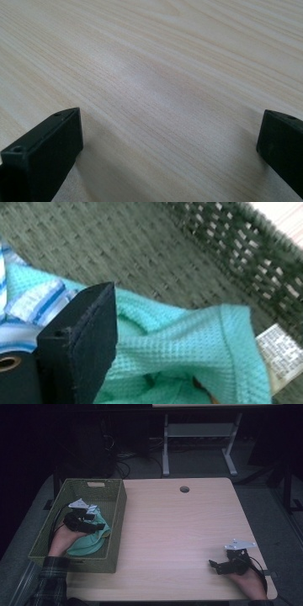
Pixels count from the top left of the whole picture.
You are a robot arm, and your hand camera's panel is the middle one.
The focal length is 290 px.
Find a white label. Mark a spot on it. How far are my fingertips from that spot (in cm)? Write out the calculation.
Where the fingertips would meet: pixel (210, 302), depth ≈ 11.4 cm
White label: pixel (283, 356), depth ≈ 18.7 cm
Ahead = object depth - fingertip depth = 18.7 - 11.4 = 7.3 cm
Right of the fingertips ≈ 5.4 cm
Down from the fingertips ≈ 4.0 cm
Total distance = sqrt(ahead^2 + right^2 + down^2) = sqrt(7.3^2 + 5.4^2 + 4.0^2) = 9.9 cm
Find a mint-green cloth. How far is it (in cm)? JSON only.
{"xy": [170, 376], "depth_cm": 16.8}
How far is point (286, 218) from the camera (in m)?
0.246
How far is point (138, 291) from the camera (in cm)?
20.2
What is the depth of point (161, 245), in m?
0.220
